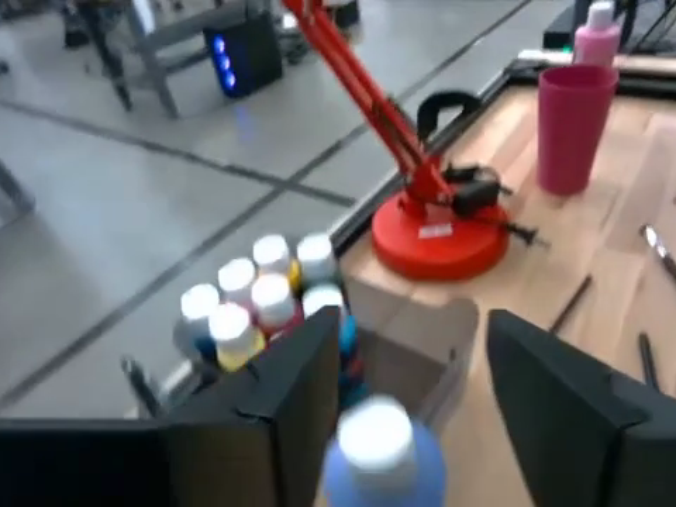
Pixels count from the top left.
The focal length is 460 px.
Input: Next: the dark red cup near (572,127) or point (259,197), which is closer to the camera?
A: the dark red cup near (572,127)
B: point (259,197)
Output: A
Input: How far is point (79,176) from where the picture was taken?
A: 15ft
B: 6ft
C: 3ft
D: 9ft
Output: D
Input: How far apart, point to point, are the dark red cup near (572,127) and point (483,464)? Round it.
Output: 1ft
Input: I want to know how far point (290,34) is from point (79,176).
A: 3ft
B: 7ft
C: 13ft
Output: B
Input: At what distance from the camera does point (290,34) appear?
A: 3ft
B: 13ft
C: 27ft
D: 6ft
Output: B
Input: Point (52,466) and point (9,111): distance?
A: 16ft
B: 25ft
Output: A
